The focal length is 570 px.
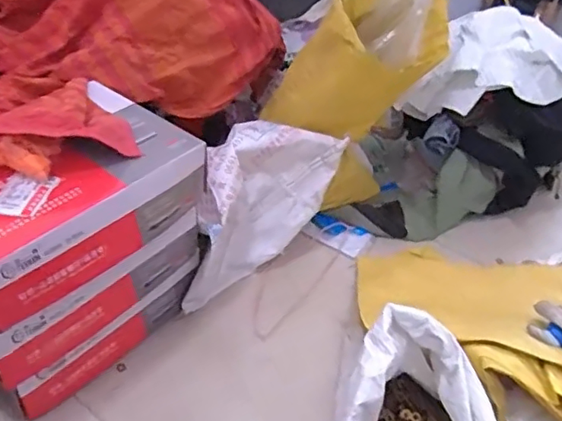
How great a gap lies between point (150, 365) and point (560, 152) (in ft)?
3.31

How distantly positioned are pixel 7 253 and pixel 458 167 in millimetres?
992

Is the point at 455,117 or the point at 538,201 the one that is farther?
the point at 538,201

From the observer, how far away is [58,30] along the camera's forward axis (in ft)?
3.37

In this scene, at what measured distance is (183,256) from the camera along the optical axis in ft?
3.21

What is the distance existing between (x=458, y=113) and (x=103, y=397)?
0.90 metres

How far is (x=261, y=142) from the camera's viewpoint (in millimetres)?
1069

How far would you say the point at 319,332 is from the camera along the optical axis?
1066mm

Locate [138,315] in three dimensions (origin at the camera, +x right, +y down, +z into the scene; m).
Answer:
(-0.245, 0.181, 0.963)

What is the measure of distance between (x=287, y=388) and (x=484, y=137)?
704 millimetres

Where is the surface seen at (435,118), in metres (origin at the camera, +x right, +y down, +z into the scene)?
(0.340, -0.206, 1.284)

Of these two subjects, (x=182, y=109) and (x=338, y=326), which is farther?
(x=182, y=109)

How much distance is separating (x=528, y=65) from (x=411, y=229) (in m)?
0.42

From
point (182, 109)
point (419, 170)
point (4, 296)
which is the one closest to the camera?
point (4, 296)

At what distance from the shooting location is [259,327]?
104.0cm

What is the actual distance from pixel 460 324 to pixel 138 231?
585mm

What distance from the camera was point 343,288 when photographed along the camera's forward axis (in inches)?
45.44

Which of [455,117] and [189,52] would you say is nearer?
[189,52]

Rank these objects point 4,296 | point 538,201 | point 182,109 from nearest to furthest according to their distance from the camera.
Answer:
1. point 4,296
2. point 182,109
3. point 538,201

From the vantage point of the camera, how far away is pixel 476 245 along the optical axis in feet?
4.32

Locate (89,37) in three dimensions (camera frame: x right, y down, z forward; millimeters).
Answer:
(-343, -310, 989)

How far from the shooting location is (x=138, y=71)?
3.446 feet

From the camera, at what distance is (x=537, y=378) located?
86.5 cm
